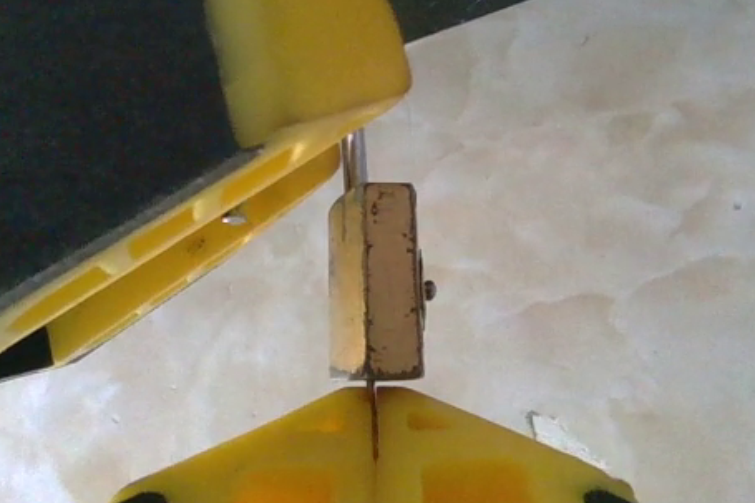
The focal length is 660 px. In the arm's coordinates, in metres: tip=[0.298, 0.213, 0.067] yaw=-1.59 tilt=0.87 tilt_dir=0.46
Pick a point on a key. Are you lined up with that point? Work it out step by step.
Key: pixel (374, 397)
Spot straight below the gripper: (494, 407)
Error right in the image ≈ 0.006 m (as if seen from straight overhead; perspective puts the point's pixel left of the landing spot)
Error up in the image ≈ 0.003 m
Image right, in the arm's axes = (cos(yaw), sin(yaw)) = (cos(-1.59), sin(-1.59)) = (-0.019, -1.000)
Image up, in the arm's axes = (-sin(yaw), cos(yaw)) = (1.000, -0.019)
Move = error right × image right + error up × image up = 0.006 × (-0.019, -1.000) + 0.003 × (1.000, -0.019) = (0.003, -0.006) m
New position = tip + move = (0.298, 0.213) + (0.003, -0.006) = (0.301, 0.207) m
Distance to move = √(0.003² + (-0.006)²) = 0.007 m
Lined up (within 0.02 m)? 0.007 < 0.02, so yes
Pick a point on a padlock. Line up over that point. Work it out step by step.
Padlock: pixel (375, 283)
Spot straight below the gripper: (494, 407)
Error right in the image ≈ 0.007 m (as if seen from straight overhead; perspective puts the point's pixel left of the landing spot)
Error up in the image ≈ 0.018 m
Image right, in the arm's axes = (cos(yaw), sin(yaw)) = (cos(-1.59), sin(-1.59)) = (-0.019, -1.000)
Image up, in the arm's axes = (-sin(yaw), cos(yaw)) = (1.000, -0.019)
Move = error right × image right + error up × image up = 0.007 × (-0.019, -1.000) + 0.018 × (1.000, -0.019) = (0.018, -0.007) m
New position = tip + move = (0.298, 0.213) + (0.018, -0.007) = (0.316, 0.206) m
Distance to move = √(0.018² + (-0.007)²) = 0.019 m
Lined up before moving (within 0.02 m)? 0.019 < 0.02, so yes
